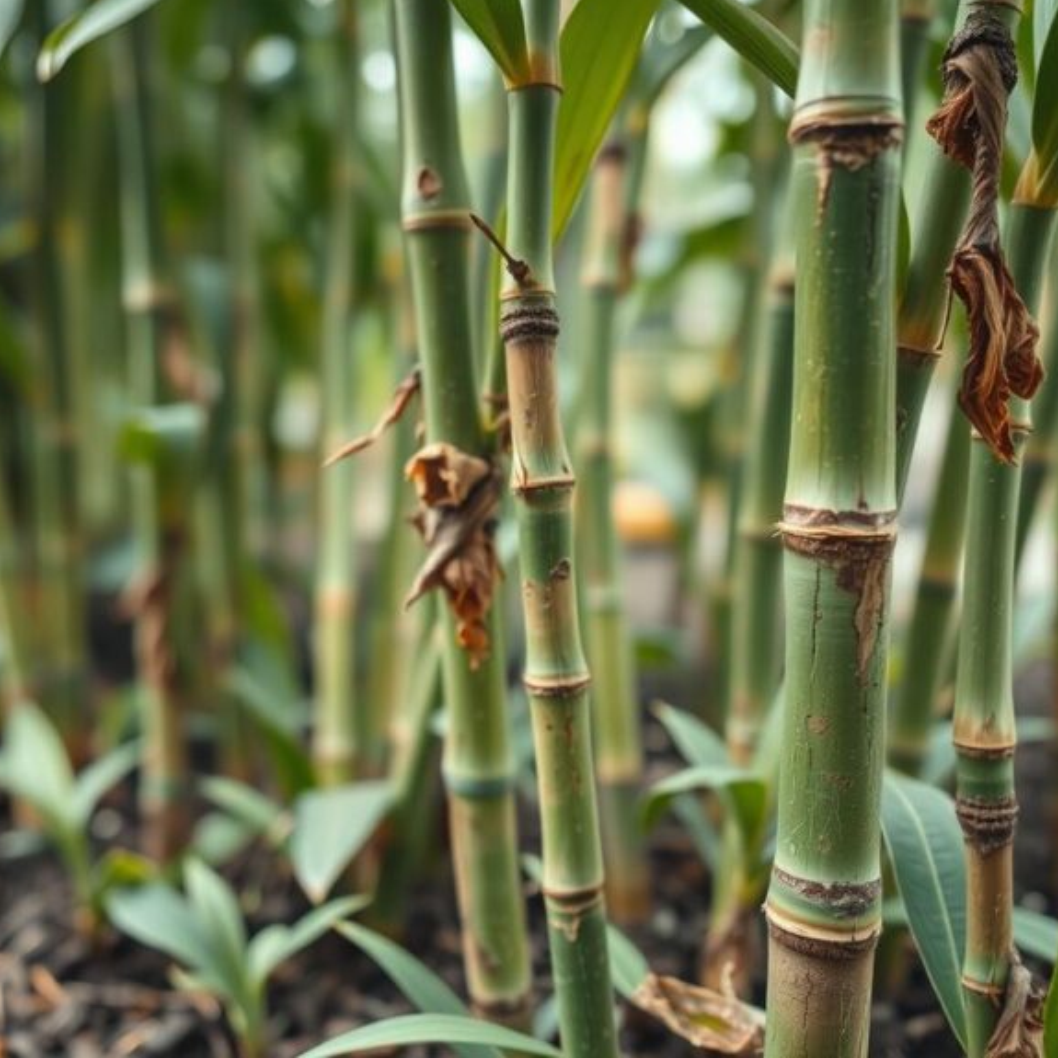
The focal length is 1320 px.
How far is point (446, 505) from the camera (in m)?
0.48
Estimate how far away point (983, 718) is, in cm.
46.6
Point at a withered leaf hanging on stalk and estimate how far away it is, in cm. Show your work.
Position in the image: (979, 238)
Opposite edges: (972, 11), (1005, 460)
Size in pixels = √((1005 - 972)² + (460 - 11)²) = 450 px
Real size ≈ 14.5 cm
Depth = focal length · real size / size in pixels = 1320 · 14.5 / 450 = 42.5 cm
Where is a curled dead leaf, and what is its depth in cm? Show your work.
Position in the image: (457, 536)
Opposite edges: (444, 442), (473, 665)
Size in pixels = √((473 - 444)² + (665 - 442)²) = 225 px
Real size ≈ 8.2 cm
Depth = focal length · real size / size in pixels = 1320 · 8.2 / 225 = 48.1 cm
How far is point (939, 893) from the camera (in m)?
0.50
